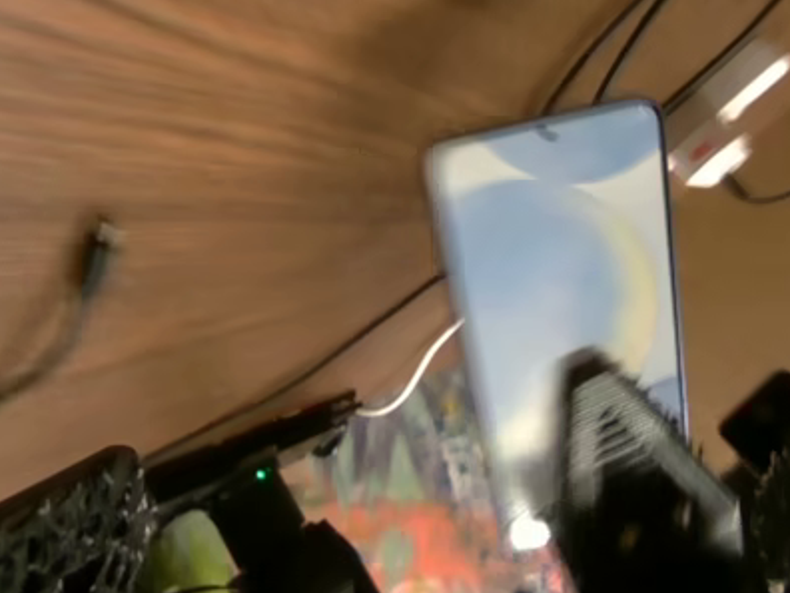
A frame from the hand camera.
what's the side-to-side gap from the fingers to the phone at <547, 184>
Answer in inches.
right 1.0 in
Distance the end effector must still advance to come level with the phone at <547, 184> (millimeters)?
approximately 117 mm
